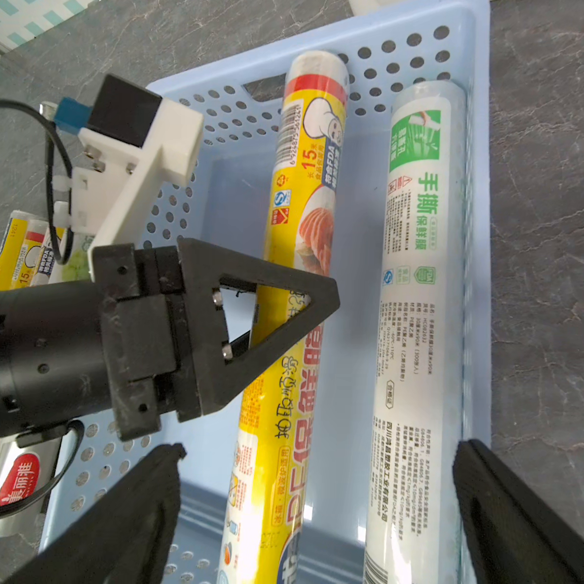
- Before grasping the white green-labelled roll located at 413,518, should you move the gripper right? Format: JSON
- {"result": true}
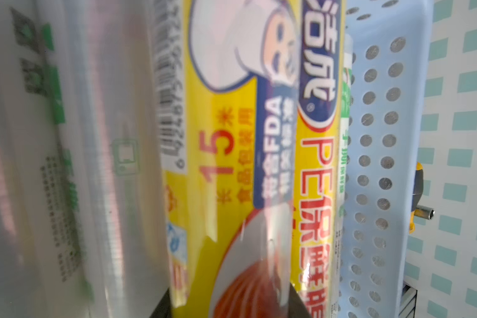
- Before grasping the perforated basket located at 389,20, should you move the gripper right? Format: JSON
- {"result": true}
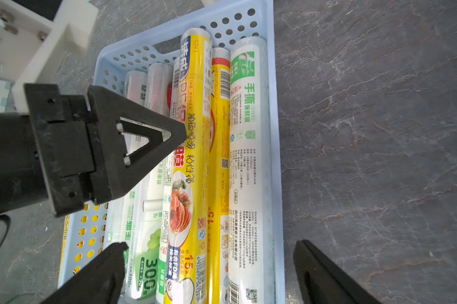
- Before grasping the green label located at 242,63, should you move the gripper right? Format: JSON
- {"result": true}
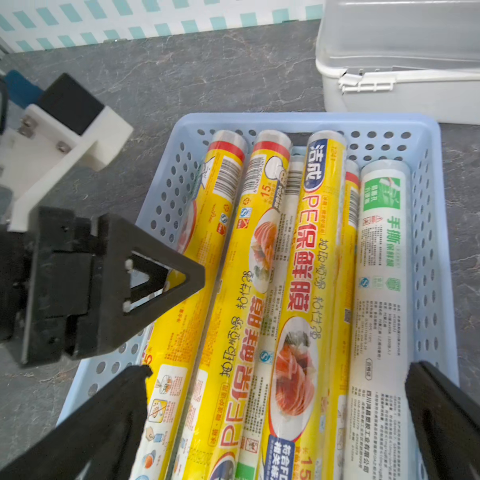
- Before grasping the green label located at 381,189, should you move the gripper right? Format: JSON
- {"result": true}
